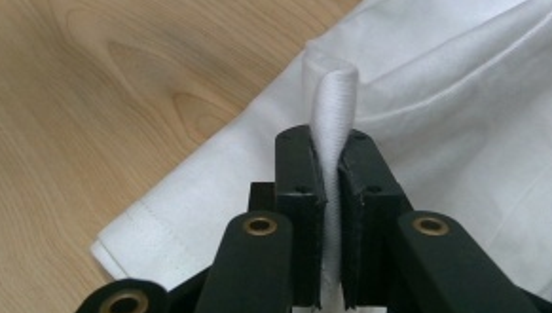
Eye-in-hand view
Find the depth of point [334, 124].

Around 9.5 centimetres.

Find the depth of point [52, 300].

Around 16.2 centimetres.

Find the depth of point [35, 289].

Around 16.5 centimetres.

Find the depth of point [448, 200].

Around 16.5 centimetres.

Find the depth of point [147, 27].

Around 23.2 centimetres.

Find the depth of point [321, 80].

Around 9.6 centimetres.

